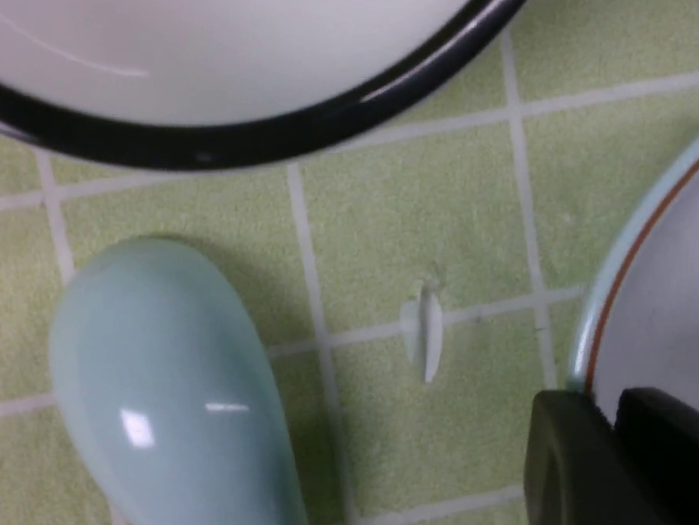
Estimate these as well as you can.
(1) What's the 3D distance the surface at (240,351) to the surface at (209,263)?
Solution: approximately 2.2 cm
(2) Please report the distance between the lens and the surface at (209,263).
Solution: approximately 13.9 cm
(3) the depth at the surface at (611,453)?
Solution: approximately 9.6 cm
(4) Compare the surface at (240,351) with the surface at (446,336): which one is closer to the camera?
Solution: the surface at (240,351)
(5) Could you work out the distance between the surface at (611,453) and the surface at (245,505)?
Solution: approximately 6.4 cm
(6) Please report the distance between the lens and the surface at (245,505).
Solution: approximately 12.6 cm
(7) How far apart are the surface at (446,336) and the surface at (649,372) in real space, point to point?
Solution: approximately 4.0 cm
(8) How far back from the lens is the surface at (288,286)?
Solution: approximately 14.5 cm
